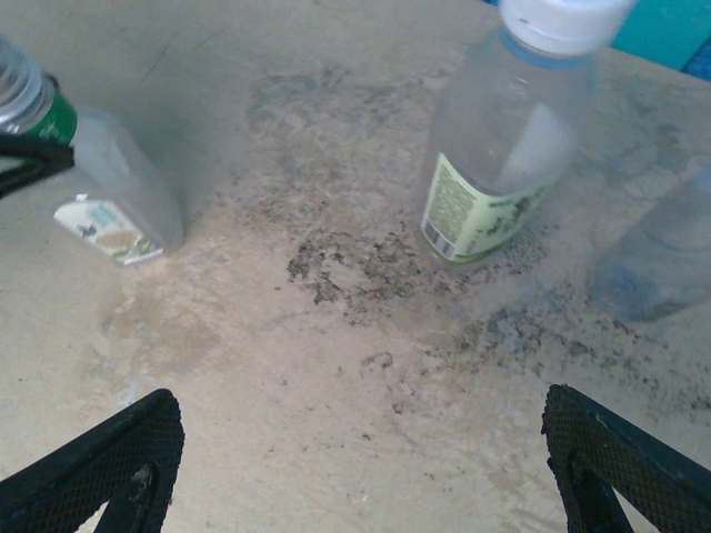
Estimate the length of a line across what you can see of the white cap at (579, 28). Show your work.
True size: about 3.4 cm
Edge pixels: (507, 28), (619, 28)
Apparent size = 619 - 507 = 112 px
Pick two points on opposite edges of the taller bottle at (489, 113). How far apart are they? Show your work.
True size: about 6.3 cm
Edge pixels: (442, 94), (575, 147)
Apparent size = sqrt((575 - 442)^2 + (147 - 94)^2) = 143 px
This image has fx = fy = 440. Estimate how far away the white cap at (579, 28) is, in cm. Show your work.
Depth = focal length * true size / apparent size = 440 * 3.4 / 112 = 13.4 cm
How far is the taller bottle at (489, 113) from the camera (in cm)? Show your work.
Depth = focal length * true size / apparent size = 440 * 6.3 / 143 = 19.4 cm
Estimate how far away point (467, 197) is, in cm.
21.1
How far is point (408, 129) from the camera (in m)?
0.36
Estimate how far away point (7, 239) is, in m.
0.32
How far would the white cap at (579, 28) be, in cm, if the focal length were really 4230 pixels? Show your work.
Depth = focal length * true size / apparent size = 4230 * 3.4 / 112 = 128.4 cm
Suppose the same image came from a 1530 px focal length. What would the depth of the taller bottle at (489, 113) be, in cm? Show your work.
Depth = focal length * true size / apparent size = 1530 * 6.3 / 143 = 67.4 cm
